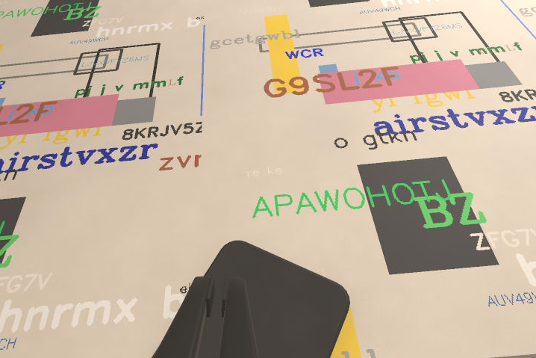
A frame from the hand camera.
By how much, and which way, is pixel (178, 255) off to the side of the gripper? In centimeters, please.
left: 3.0
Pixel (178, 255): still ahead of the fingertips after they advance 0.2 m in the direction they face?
no
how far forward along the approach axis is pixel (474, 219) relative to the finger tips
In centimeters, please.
7.8
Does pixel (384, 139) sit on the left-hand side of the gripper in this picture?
no
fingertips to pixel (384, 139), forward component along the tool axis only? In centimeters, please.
13.1
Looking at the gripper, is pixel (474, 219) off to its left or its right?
right
